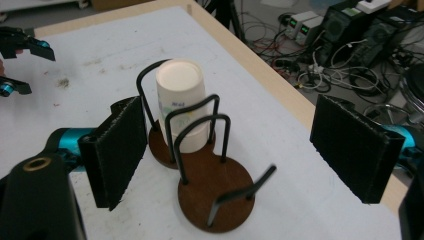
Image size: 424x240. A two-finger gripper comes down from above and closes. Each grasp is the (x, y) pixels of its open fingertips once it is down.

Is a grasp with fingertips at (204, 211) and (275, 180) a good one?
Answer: Yes

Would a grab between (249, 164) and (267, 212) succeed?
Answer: Yes

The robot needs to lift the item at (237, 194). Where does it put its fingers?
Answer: [[236, 186], [253, 209]]

